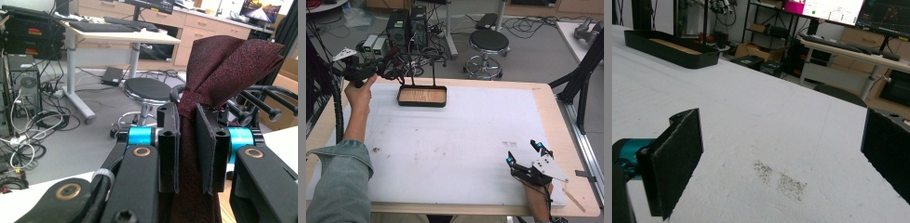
point-to-point distance the dark red cloth at (222, 70)–point (6, 31) ... 2.61 m
straight-line distance point (220, 33) to point (36, 16) ... 2.40 m
direct distance point (4, 179)–point (288, 12) ... 1.74 m
depth to the dark red cloth at (222, 70) ... 0.11 m
point (4, 77) camera range ... 1.16 m
farther object (point (220, 33) | point (36, 16)) ... point (220, 33)
point (288, 12) depth (from camera) ... 1.11 m
